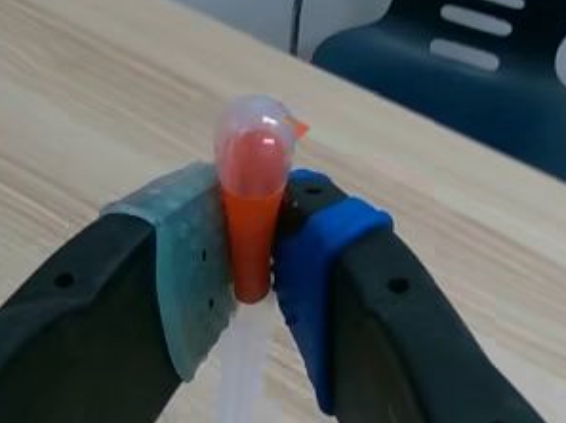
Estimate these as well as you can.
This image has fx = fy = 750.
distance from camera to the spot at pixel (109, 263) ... 9.1 centimetres.
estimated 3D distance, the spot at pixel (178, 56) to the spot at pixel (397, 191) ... 17.6 centimetres.
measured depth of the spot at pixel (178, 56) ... 49.7 centimetres.
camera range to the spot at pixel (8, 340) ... 7.7 centimetres.
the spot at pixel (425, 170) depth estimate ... 45.1 centimetres.
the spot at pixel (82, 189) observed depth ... 39.1 centimetres.
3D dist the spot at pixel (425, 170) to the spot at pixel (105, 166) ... 18.7 centimetres.
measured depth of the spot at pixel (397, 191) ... 43.3 centimetres.
